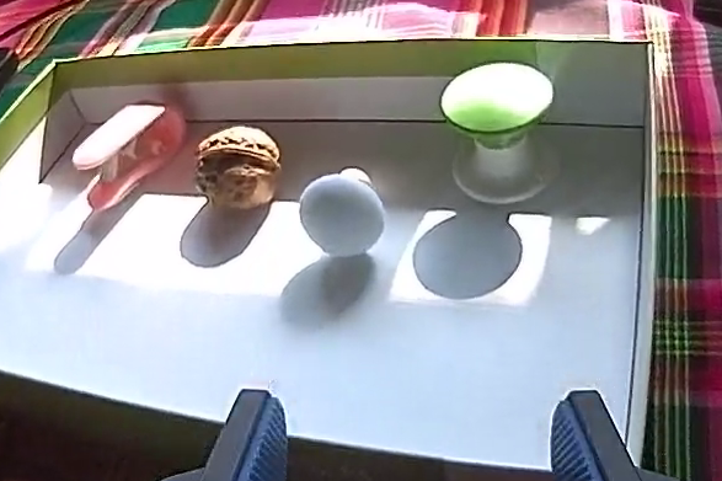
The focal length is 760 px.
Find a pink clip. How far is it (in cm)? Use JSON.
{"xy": [140, 135], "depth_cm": 26.7}
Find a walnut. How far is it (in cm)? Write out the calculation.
Position in the image: (235, 158)
Edge pixels: (196, 167), (279, 167)
Size in pixels = 279 - 196 = 83 px
Real size ≈ 2.8 cm
Depth = focal length · real size / size in pixels = 760 · 2.8 / 83 = 25.6 cm
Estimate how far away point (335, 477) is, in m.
0.158
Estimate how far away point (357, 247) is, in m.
0.223
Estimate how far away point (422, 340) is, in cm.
20.5
